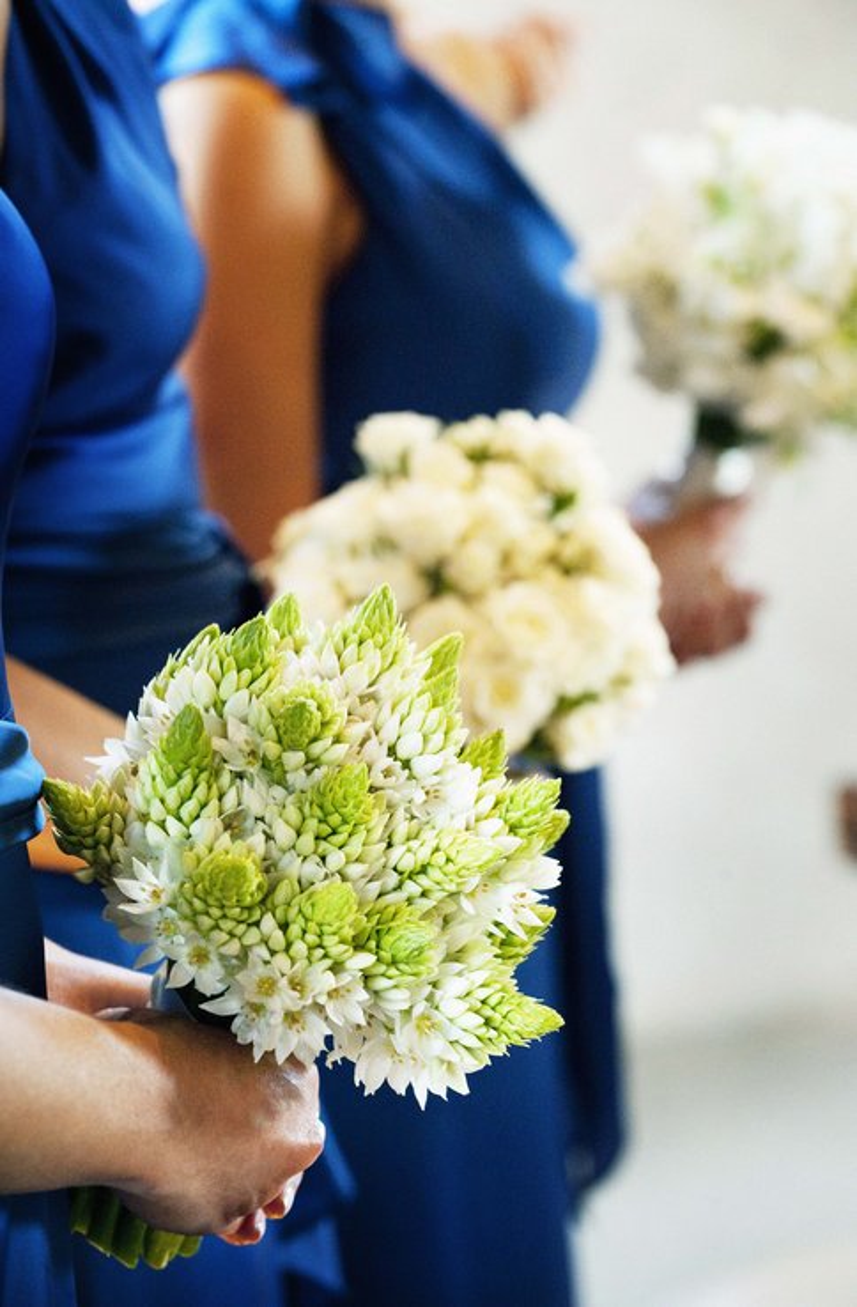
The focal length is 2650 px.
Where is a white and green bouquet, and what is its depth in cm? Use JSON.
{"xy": [323, 859], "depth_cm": 115.7}
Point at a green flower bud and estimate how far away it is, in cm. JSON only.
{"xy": [179, 776], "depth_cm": 116.3}
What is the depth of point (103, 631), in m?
1.701
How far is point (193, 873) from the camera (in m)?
1.149
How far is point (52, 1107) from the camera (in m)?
1.135
